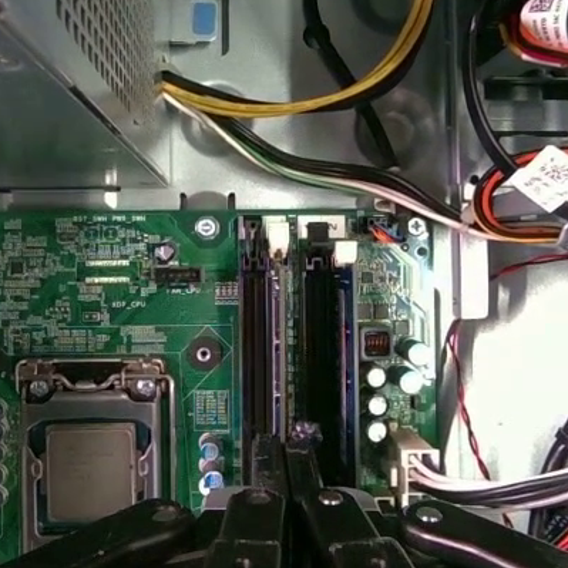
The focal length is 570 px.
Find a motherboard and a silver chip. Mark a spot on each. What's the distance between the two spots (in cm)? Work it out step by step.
Motherboard: at (13, 377), depth ≈ 19.1 cm
Silver chip: at (93, 459), depth ≈ 18.6 cm
Offset across the image ≈ 3.8 cm
Depth offset = 19.1 − 18.6 = 0.5 cm
Straight-line distance = √(offset across the image² + depth offset²) = √(3.8² + 0.5²) = 3.8 cm
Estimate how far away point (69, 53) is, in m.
0.08
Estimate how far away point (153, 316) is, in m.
0.19
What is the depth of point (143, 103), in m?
0.14
